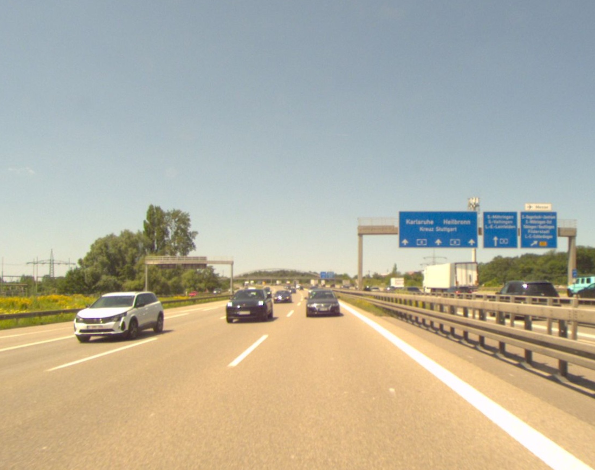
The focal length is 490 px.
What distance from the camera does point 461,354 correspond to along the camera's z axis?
11051 mm

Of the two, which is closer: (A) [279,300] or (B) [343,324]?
(B) [343,324]

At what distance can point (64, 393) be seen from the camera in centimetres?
838

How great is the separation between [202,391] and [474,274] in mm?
49629

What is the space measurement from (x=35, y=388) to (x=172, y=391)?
269 centimetres

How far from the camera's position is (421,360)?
10.4 m

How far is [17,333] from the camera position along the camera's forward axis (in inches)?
924

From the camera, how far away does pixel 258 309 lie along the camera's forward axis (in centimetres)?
2285

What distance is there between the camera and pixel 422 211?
55.9m

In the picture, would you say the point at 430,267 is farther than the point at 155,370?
Yes

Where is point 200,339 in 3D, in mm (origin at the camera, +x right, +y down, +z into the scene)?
(-3202, 3565, 16593)

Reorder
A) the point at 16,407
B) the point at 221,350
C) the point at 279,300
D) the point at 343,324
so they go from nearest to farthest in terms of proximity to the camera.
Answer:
the point at 16,407
the point at 221,350
the point at 343,324
the point at 279,300

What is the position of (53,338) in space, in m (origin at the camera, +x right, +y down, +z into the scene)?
(-9.50, 4.10, 19.58)

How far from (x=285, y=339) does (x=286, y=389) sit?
7.61m

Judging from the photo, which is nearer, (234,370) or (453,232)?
(234,370)

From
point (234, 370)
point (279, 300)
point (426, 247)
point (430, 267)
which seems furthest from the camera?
point (430, 267)

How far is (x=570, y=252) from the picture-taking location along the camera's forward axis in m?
55.3

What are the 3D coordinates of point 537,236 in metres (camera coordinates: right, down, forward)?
(27.33, 0.20, 54.68)

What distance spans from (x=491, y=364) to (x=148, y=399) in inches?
263

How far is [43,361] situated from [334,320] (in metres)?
14.0

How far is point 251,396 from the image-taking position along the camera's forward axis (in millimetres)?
7487

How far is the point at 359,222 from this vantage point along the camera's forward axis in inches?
2257

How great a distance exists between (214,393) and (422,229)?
166 ft
